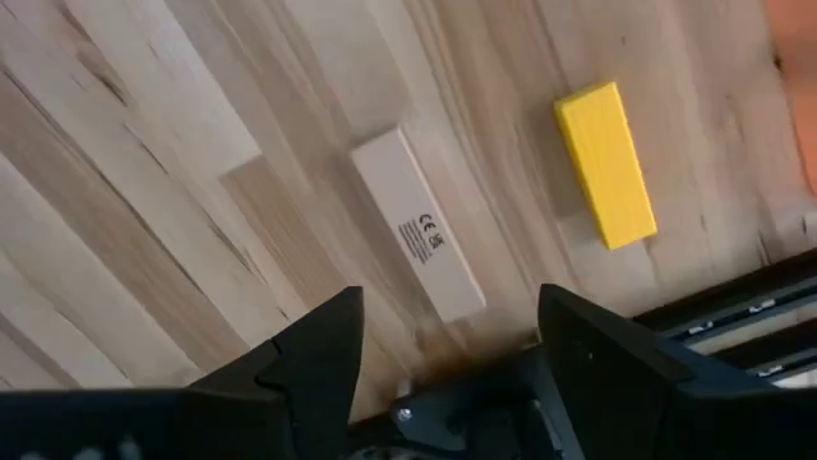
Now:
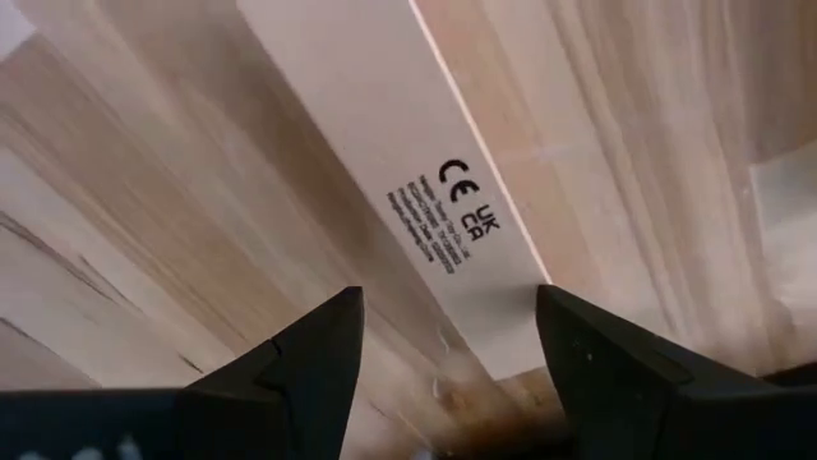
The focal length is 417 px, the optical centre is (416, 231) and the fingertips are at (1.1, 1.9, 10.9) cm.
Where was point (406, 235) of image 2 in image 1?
[404, 244]
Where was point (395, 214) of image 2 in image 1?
[400, 234]
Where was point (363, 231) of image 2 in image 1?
[383, 243]
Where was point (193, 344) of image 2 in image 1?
[285, 299]
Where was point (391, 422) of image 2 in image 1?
[387, 357]
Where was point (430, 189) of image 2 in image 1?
[416, 225]
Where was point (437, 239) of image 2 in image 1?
[418, 247]
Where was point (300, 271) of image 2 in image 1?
[351, 262]
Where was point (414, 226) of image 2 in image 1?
[408, 240]
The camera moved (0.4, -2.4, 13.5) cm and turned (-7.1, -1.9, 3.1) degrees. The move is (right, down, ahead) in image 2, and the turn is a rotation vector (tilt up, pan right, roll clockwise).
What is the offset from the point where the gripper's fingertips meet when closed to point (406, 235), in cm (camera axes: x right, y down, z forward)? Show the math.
Same point in image 1: (404, 244)
Lens distortion: small
Corrected for the turn = (404, 244) rotated by (7.1, 1.9, -3.1) degrees = (417, 192)
Shift in y = 192 − 235 = -43 px
Pixels from centre = 192 − 231 = -39 px
Depth = (focal length × move down − pixels from centre × move ahead) ÷ shift = (417 × (-2.4) − (-39) × 13.5) ÷ (-43) = (-1000.8 − (-526.5)) ÷ (-43) = -474.3 ÷ (-43) = 11.0 cm
Right of the camera = (x − centre x) × depth ÷ focal length = (406 − 416) × 11.0 ÷ 417 = -0.3 cm
Down from the camera = (y − centre y) × depth ÷ focal length = (235 − 231) × 11.0 ÷ 417 = 0.1 cm
Offset = (right, down, depth) − fingertips = (-0.3, 0.1, 11.0) − (1.1, 1.9, 10.9) = (-1.4, -1.8, 0.1) cm
Between the fingers? maybe
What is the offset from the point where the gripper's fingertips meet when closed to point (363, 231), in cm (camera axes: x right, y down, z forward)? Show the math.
Same point in image 1: (383, 243)
Lens distortion: small
Corrected for the turn = (383, 243) rotated by (7.1, 1.9, -3.1) degrees = (396, 193)
Shift in y = 193 − 231 = -38 px
Pixels from centre = 193 − 231 = -38 px
Depth = (focal length × move down − pixels from centre × move ahead) ÷ shift = (417 × (-2.4) − (-38) × 13.5) ÷ (-38) = (-1000.8 − (-513)) ÷ (-38) = -487.8 ÷ (-38) = 12.8 cm
Right of the camera = (x − centre x) × depth ÷ focal length = (363 − 416) × 12.8 ÷ 417 = -1.6 cm
Down from the camera = (y − centre y) × depth ÷ focal length = (231 − 231) × 12.8 ÷ 417 = 0.0 cm
Offset = (right, down, depth) − fingertips = (-1.6, 0.0, 12.8) − (1.1, 1.9, 10.9) = (-2.7, -1.9, 1.9) cm
Between the fingers? no
